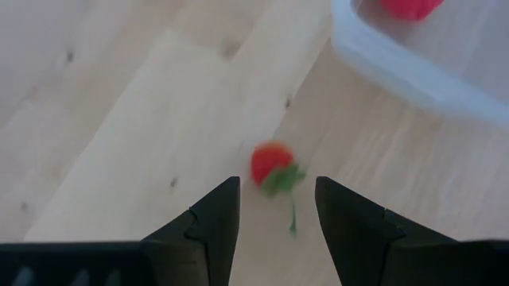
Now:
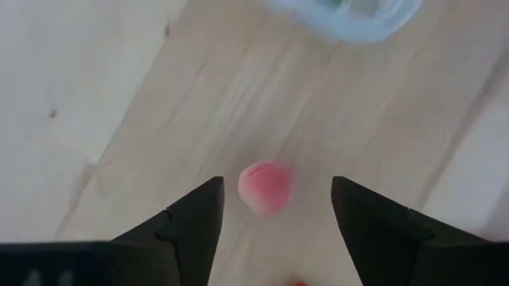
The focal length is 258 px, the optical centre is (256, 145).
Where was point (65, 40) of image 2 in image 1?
[191, 110]
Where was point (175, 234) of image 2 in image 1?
on the gripper
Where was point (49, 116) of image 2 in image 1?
[171, 184]
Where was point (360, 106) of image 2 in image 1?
[470, 175]
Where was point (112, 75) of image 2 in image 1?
[235, 144]
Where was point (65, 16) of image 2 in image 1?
[193, 87]
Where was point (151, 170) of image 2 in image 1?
[271, 241]
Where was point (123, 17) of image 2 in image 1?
[247, 89]
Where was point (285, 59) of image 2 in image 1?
[399, 131]
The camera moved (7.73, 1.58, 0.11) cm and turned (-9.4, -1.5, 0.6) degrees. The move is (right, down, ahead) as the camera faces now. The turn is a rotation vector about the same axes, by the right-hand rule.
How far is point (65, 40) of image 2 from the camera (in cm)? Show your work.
Match in image 1: (191, 110)
Lens distortion: small
Corrected for the turn = (191, 110) rotated by (9.4, 1.5, -0.6) degrees = (195, 67)
Parallax in x = 195 - 65 = 130 px
Pixels from centre = 195 - 256 = -61 px
Depth = (focal length · move right - pixels from centre · move ahead) / parallax = (258 · 7.73 - (-61) · 0.11) / 130 = (1994.34 - (-6.71)) / 130 = 2001.05 / 130 = 15.4 cm
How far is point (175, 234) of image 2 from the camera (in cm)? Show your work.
Match in image 1: it moves with the camera, so can't triangulate
Depth ≈ 6.0 cm
